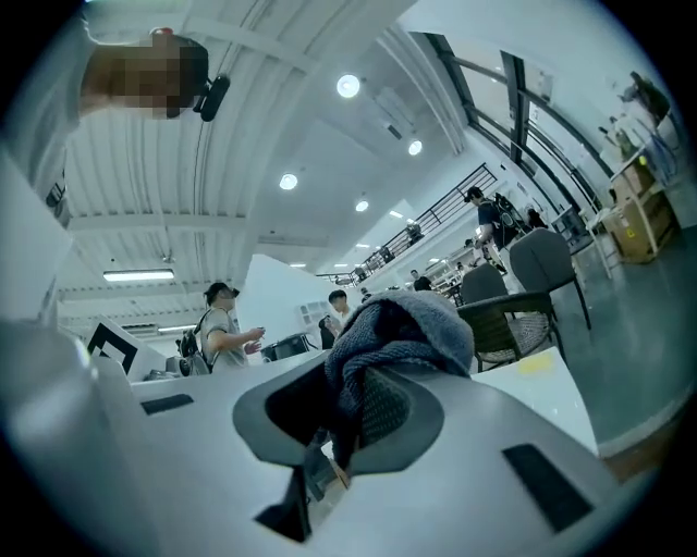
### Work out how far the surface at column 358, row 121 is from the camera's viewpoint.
3.21 m

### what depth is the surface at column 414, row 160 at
4.81 m

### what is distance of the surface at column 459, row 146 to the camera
4.34 m

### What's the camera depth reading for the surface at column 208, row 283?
2.92 m

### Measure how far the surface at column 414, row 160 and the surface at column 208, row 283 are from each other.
6.99 m

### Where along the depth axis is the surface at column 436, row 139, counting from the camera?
4.29 m

